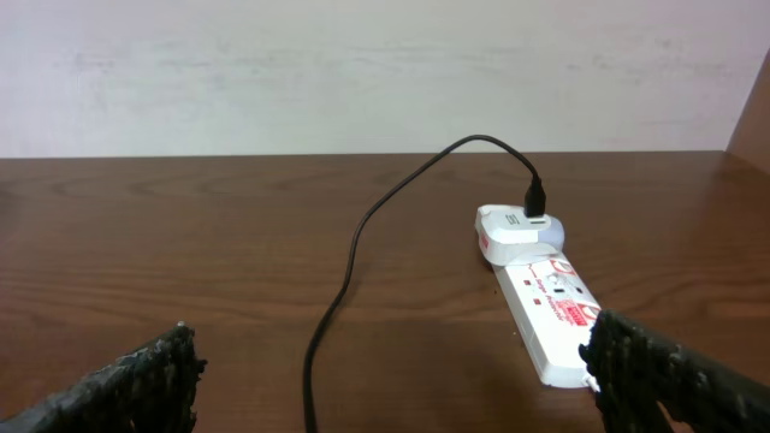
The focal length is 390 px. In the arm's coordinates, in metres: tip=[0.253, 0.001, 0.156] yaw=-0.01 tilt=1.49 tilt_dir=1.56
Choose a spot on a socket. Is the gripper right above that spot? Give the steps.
Socket: at (548, 304)
Going straight down, the gripper lands: below the picture
Error right in the picture ≈ 0.124 m
Error up in the picture ≈ 0.160 m
Picture right, in the arm's axes = (cos(yaw), sin(yaw)) = (cos(-0.01), sin(-0.01)) = (1.000, -0.010)
Picture up, in the arm's axes = (-sin(yaw), cos(yaw)) = (0.010, 1.000)
Move = error right × picture right + error up × picture up = 0.124 × (1.000, -0.010) + 0.160 × (0.010, 1.000) = (0.126, 0.159) m
Target = tip + move = (0.253, 0.001) + (0.126, 0.159) = (0.379, 0.160) m
Length of the move = √(0.126² + 0.159²) = 0.203 m
Lined up (within 0.02 m)? 0.203 ≥ 0.02, so no
